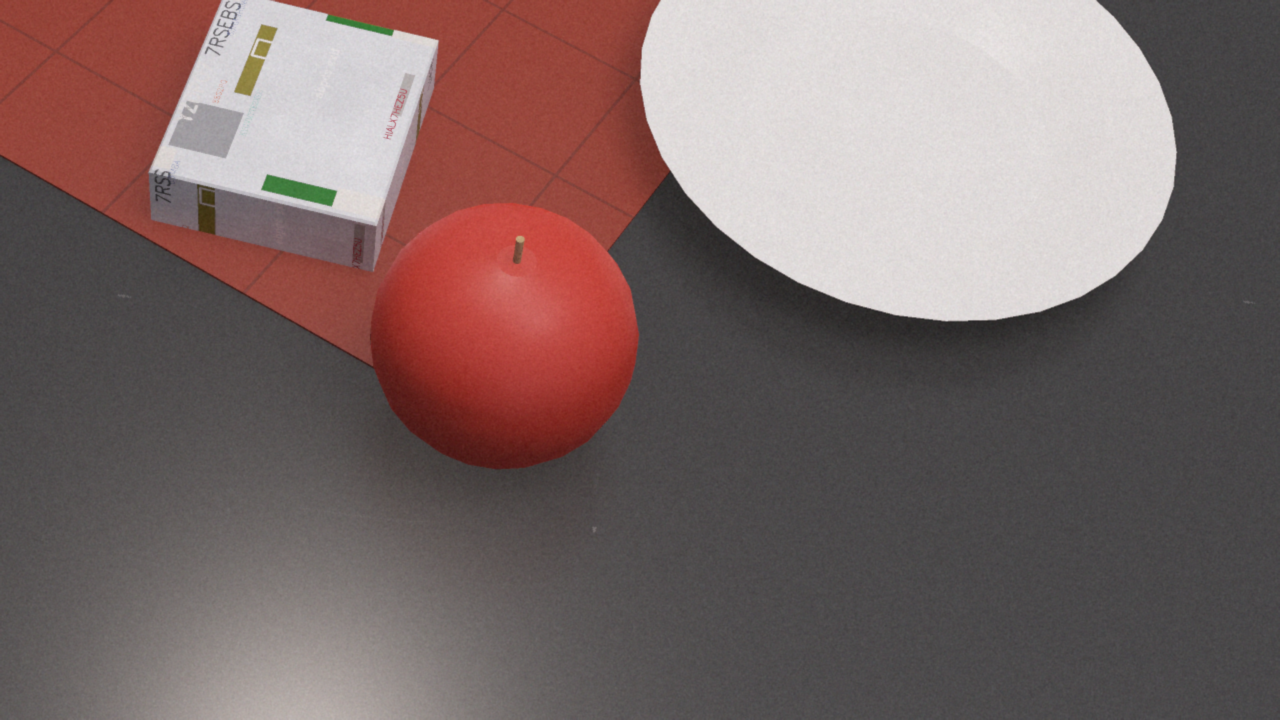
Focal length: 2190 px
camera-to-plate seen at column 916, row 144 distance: 789 millimeters
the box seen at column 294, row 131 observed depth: 722 millimeters
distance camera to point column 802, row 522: 694 millimeters
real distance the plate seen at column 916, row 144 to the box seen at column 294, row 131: 223 millimeters
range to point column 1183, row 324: 764 millimeters
